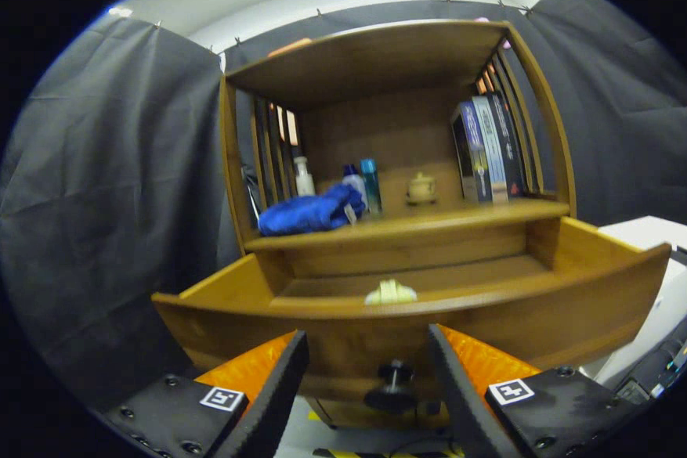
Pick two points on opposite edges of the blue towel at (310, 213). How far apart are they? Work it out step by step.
Real size ≈ 22.3 cm
Edge pixels: (259, 229), (362, 198)
Size in pixels = √((362 - 259)² + (229 - 198)²) = 108 px
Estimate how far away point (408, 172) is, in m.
0.708
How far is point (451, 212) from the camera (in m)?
0.447
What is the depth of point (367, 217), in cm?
55.6
